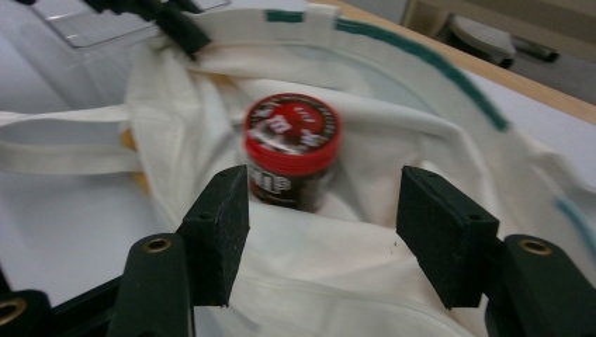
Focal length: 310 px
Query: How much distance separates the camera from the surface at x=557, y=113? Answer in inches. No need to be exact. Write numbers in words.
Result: Fourteen inches
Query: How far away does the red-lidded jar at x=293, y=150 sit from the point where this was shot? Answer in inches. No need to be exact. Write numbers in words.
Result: Seven inches
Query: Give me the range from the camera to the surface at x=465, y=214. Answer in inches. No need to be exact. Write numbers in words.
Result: Three inches
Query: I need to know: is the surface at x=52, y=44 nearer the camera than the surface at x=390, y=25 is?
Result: Yes
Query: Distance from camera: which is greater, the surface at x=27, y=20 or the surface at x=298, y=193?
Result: The surface at x=27, y=20
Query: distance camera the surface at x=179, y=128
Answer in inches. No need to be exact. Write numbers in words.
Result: Nine inches
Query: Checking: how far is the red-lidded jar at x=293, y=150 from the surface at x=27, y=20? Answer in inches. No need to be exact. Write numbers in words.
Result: Eighteen inches
